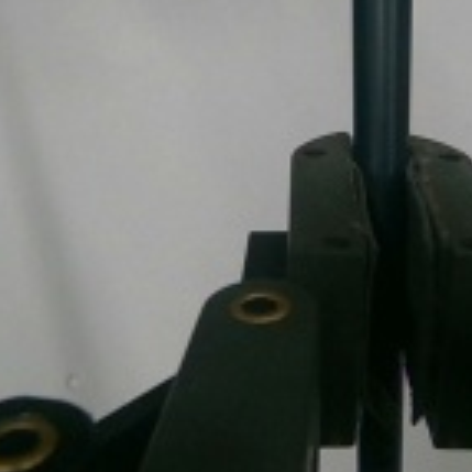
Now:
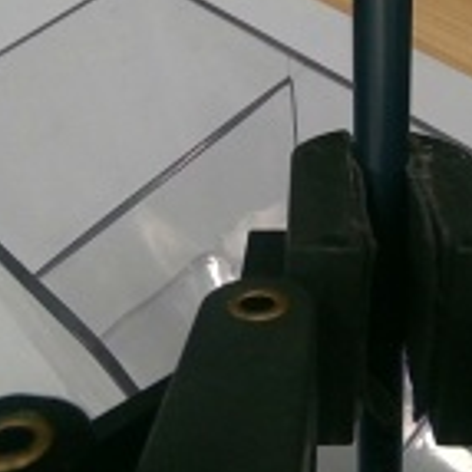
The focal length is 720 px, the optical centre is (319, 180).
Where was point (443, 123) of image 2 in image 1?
out of view
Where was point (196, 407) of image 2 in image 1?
on the gripper
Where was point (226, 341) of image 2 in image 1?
on the gripper
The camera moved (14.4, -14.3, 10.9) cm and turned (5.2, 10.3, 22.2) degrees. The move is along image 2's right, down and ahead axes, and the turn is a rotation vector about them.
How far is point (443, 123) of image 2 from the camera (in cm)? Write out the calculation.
In image 1: out of view, so can't triangulate
Estimated depth ~ 26.0 cm
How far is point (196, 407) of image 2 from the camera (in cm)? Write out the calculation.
In image 1: it moves with the camera, so can't triangulate
Estimated depth ~ 5.8 cm
